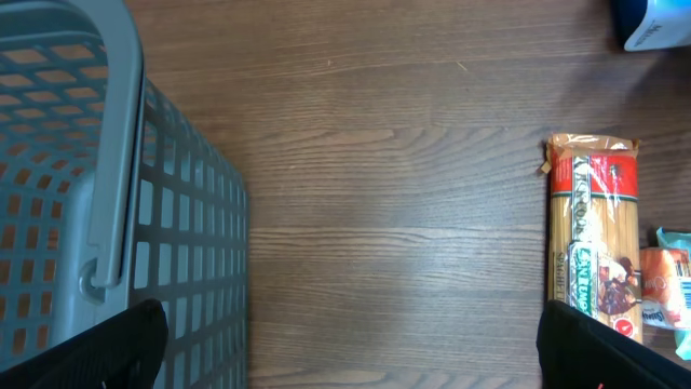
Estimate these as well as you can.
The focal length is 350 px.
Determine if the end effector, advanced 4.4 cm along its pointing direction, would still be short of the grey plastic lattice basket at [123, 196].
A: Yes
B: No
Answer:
A: Yes
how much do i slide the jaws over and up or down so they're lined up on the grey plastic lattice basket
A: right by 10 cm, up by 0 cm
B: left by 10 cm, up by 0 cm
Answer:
B: left by 10 cm, up by 0 cm
